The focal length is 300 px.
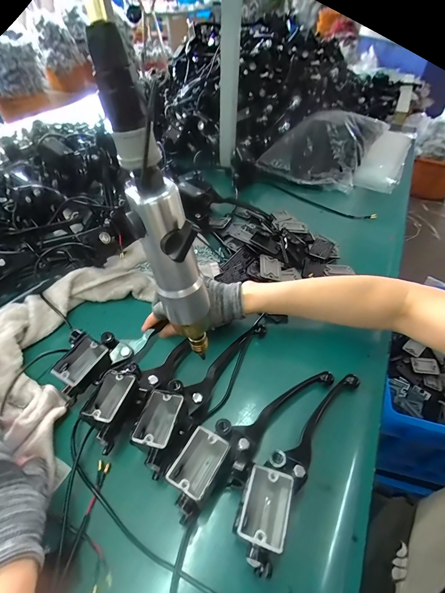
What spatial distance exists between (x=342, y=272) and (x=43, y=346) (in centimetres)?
47.4

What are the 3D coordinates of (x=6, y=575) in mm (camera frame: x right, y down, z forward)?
(-139, 180, 191)

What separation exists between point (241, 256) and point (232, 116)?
0.46m

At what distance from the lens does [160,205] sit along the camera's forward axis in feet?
0.64

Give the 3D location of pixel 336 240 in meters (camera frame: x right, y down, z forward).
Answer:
(0.278, -0.137, 0.725)

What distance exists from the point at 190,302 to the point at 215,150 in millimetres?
681

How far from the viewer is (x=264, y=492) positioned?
0.26m

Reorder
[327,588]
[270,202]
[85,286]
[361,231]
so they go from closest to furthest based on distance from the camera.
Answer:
[327,588] < [85,286] < [361,231] < [270,202]

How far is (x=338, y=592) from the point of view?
0.814 feet

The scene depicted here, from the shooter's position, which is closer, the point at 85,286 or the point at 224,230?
the point at 85,286

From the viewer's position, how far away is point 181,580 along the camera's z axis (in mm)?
247

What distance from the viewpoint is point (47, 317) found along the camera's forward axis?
0.42 m

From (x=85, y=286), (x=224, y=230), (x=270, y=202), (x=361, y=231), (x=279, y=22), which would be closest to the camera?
(x=85, y=286)

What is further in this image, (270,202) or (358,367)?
(270,202)

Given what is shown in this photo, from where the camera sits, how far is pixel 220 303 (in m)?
0.38

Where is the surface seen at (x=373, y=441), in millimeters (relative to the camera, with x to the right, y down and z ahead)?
(166, 159, 327)

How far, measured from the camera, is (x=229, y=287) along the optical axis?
1.313 ft

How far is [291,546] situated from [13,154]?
907 millimetres

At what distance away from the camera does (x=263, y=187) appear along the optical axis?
744 millimetres

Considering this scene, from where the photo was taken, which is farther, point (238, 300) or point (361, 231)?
point (361, 231)

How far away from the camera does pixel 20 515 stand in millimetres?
221

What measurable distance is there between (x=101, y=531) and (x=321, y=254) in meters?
0.47

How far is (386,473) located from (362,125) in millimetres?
891
